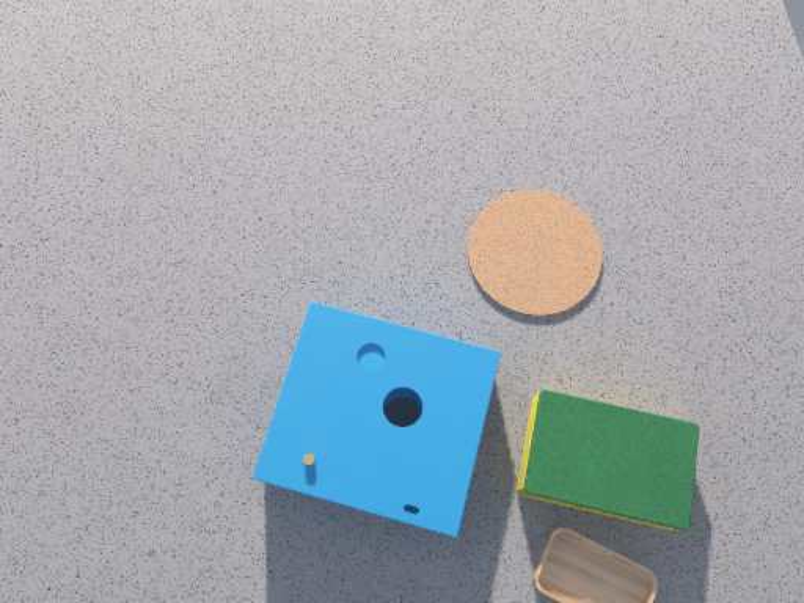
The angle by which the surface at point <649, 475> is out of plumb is 90 deg.
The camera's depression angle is 72 deg.
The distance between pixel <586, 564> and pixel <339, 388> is 205 millimeters.
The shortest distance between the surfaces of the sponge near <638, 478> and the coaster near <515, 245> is 62 millimeters.
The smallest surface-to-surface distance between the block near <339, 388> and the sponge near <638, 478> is 33 millimeters.
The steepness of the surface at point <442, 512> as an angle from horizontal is 0 deg.
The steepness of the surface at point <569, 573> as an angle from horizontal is 0 deg.
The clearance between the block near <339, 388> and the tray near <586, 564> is 59 millimeters.
